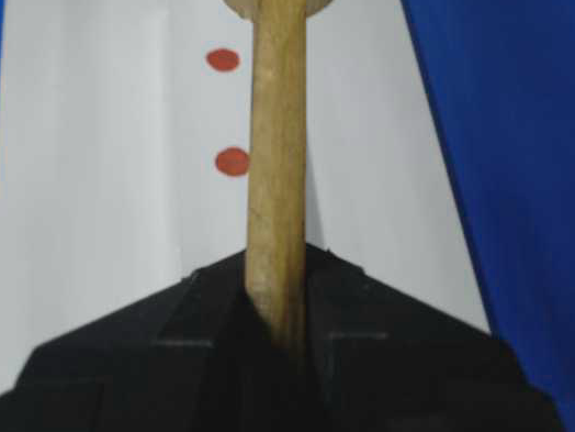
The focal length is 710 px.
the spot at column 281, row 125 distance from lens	130 mm
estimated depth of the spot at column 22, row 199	357 mm
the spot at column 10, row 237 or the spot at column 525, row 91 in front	The spot at column 10, row 237
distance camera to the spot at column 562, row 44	443 mm
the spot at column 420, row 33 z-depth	446 mm
